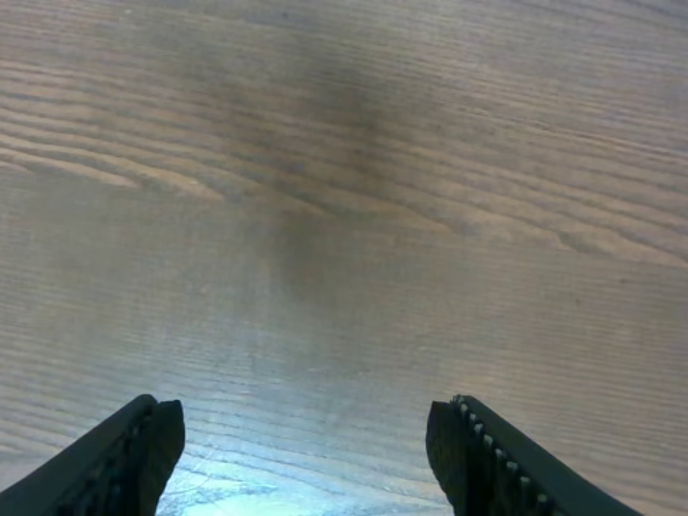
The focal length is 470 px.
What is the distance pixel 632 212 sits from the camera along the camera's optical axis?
36.0 cm

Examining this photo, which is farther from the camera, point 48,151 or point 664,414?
point 664,414

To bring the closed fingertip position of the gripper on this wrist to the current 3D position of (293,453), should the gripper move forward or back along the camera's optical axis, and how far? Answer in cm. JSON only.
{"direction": "forward", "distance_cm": 20.3}

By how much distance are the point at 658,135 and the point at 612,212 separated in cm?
7.7

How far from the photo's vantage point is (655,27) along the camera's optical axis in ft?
1.29

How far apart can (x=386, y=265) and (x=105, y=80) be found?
0.24 meters

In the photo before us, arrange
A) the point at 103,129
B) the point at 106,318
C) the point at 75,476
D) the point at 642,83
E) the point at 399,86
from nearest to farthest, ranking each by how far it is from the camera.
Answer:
1. the point at 75,476
2. the point at 106,318
3. the point at 103,129
4. the point at 399,86
5. the point at 642,83

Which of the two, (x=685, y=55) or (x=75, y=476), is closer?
(x=75, y=476)

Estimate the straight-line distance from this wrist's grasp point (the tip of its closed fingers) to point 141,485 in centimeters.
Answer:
3.3

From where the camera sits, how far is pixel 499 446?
0.257 feet

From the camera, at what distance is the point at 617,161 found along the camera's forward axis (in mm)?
366

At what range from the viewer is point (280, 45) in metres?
0.35

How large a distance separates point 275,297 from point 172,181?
0.11 m

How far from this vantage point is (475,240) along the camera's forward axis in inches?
13.39

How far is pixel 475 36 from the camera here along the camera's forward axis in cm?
37.1

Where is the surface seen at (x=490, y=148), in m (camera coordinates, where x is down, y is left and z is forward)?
(-0.081, -0.108, 0.355)

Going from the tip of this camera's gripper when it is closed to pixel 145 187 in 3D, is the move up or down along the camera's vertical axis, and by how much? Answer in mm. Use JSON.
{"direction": "up", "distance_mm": 84}

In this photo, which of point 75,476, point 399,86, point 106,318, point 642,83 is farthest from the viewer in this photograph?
point 642,83

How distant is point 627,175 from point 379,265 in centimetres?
20.3

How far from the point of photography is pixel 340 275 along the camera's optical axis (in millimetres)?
323

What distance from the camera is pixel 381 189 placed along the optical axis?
33.8 centimetres

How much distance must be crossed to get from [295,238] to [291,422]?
0.12 m

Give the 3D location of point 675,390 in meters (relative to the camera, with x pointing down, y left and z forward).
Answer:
(0.092, -0.229, 0.339)

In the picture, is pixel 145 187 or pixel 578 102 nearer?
pixel 145 187

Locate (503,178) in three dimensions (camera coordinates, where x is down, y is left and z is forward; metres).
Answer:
(-0.058, -0.117, 0.352)

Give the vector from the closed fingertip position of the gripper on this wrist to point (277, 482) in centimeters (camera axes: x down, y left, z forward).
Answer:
(10.9, 3.4, 19.9)

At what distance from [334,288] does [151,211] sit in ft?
0.45
